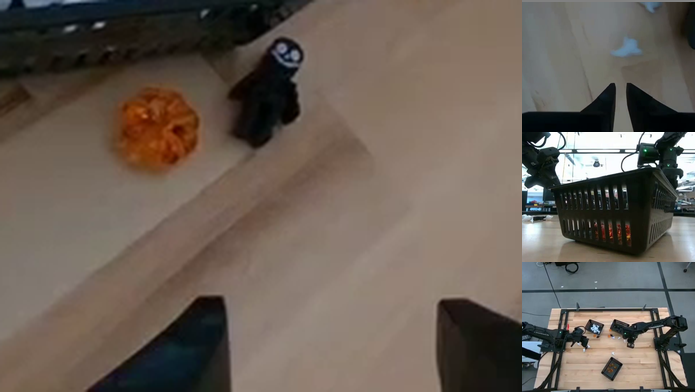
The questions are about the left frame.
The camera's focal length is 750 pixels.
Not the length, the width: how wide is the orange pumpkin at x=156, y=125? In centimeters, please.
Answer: 2.3 cm
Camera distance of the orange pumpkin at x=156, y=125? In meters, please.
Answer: 0.211 m
